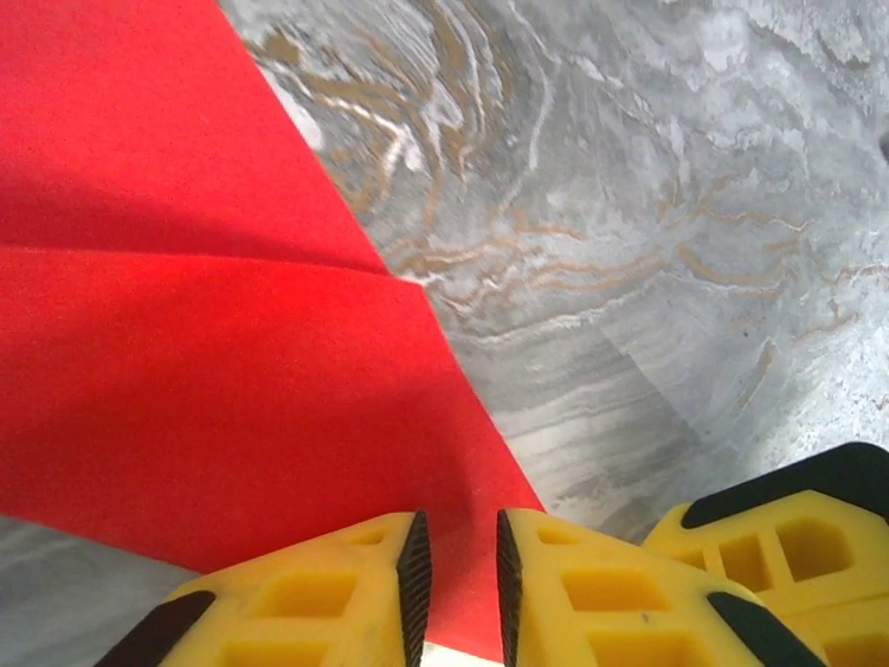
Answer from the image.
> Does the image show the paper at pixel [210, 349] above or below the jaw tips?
above
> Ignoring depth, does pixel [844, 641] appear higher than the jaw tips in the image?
no
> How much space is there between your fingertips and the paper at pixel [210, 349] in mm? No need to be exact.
51
